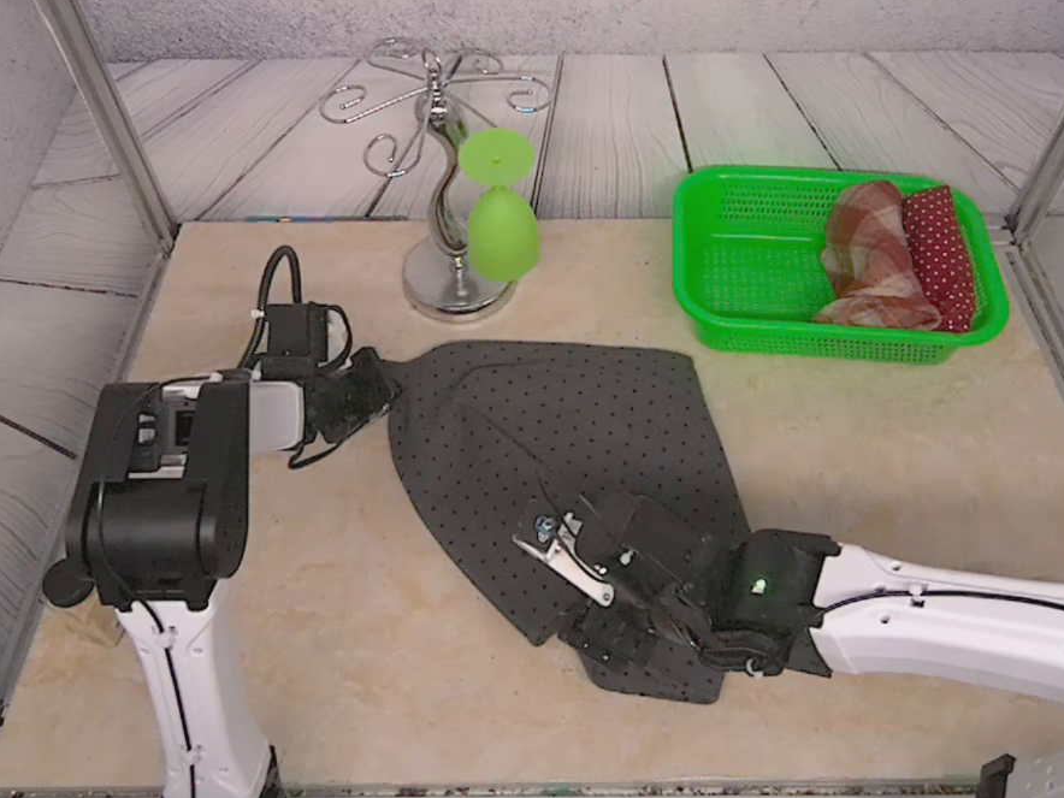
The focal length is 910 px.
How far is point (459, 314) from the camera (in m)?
1.145
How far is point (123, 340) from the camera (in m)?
1.174
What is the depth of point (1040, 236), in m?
1.252
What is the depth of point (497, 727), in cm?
82.5
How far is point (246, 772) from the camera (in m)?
0.638
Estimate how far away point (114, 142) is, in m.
1.132
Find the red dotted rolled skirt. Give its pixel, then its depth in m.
(938, 254), 1.071 m
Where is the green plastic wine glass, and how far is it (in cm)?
(501, 241), 99.1 cm
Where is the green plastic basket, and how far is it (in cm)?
(750, 275), 117.9 cm
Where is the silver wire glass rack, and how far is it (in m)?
(441, 284), 1.167 m
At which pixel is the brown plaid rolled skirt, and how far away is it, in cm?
(868, 255), 106.2 cm
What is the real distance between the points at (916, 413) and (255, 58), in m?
0.876
